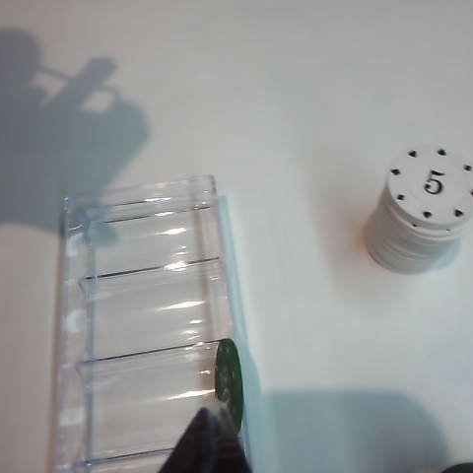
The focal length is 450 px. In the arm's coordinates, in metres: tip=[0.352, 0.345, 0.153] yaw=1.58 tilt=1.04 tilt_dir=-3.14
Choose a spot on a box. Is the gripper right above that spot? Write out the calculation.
Box: at (141, 267)
Where the gripper would land: (234, 442)
Gap right in the image ≈ -0.051 m
Gap up in the image ≈ 0.081 m
Image right, in the arm's axes = (cos(yaw), sin(yaw)) = (cos(1.58), sin(1.58)) = (-0.009, 1.000)
Image up, in the arm's axes = (-sin(yaw), cos(yaw)) = (-1.000, -0.009)
Move = gap right × image right + gap up × image up = -0.051 × (-0.009, 1.000) + 0.081 × (-1.000, -0.009) = (-0.081, -0.052) m
New position = tip + move = (0.352, 0.345) + (-0.081, -0.052) = (0.271, 0.293) m
Distance to move = √((-0.081)² + (-0.052)²) = 0.096 m
Lined up (within 0.02 m)? 0.096 ≥ 0.02, so no
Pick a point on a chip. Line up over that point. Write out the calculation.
Chip: at (230, 385)
Where the gripper would land: (234, 442)
Gap right in the image ≈ -0.002 m
Gap up in the image ≈ 0.019 m
Image right, in the arm's axes = (cos(yaw), sin(yaw)) = (cos(1.58), sin(1.58)) = (-0.009, 1.000)
Image up, in the arm's axes = (-sin(yaw), cos(yaw)) = (-1.000, -0.009)
Move = gap right × image right + gap up × image up = -0.002 × (-0.009, 1.000) + 0.019 × (-1.000, -0.009) = (-0.019, -0.002) m
New position = tip + move = (0.352, 0.345) + (-0.019, -0.002) = (0.333, 0.343) m
Distance to move = √((-0.019)² + (-0.002)²) = 0.019 m
Already lined up (within 0.02 m)? 0.019 < 0.02, so yes
